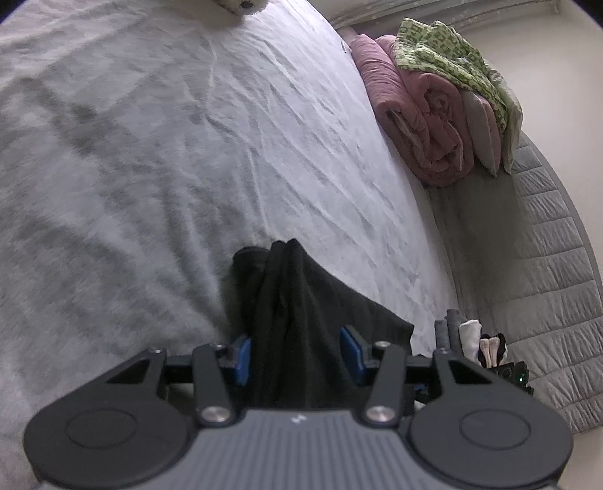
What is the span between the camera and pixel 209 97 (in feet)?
0.57

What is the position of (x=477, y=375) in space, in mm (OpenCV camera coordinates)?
(55, 34, 69)

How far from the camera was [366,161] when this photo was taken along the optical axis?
467 millimetres

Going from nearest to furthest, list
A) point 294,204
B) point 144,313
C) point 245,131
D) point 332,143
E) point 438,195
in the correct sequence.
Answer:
1. point 144,313
2. point 245,131
3. point 294,204
4. point 332,143
5. point 438,195

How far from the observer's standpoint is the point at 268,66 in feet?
0.89

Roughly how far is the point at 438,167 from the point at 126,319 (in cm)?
113.5

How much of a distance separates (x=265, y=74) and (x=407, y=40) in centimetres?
92.5

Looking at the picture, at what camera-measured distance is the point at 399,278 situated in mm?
417

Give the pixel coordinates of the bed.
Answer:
[264, 132]

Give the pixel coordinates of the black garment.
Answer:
(302, 320)

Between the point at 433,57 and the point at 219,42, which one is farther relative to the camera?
the point at 433,57

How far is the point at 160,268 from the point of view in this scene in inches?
4.57

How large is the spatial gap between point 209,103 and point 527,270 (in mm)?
1074

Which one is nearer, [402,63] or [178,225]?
[178,225]

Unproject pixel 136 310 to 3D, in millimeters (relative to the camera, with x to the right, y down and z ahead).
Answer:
(-67, 19, 101)

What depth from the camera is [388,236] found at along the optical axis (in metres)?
0.43

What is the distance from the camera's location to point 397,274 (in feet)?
1.35

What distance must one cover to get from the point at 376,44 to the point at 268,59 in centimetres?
98.0

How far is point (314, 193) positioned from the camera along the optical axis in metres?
0.26
